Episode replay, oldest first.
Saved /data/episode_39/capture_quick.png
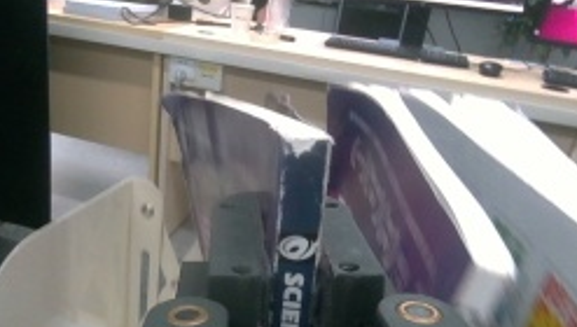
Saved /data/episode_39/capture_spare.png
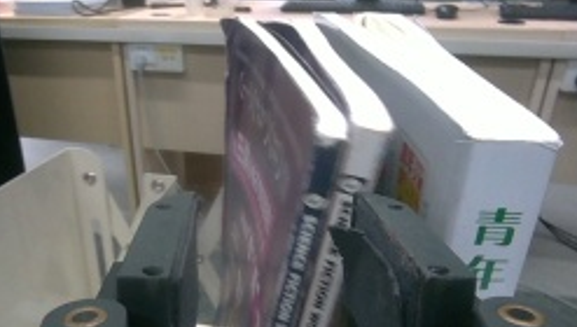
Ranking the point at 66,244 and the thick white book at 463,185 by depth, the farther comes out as the point at 66,244.
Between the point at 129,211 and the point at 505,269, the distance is 1.78 m.
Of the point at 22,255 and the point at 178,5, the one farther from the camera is the point at 178,5.
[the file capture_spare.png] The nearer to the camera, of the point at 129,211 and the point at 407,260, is the point at 407,260.
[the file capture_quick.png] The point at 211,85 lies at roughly 1.53 m from the camera.
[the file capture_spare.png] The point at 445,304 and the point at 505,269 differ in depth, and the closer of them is the point at 445,304.
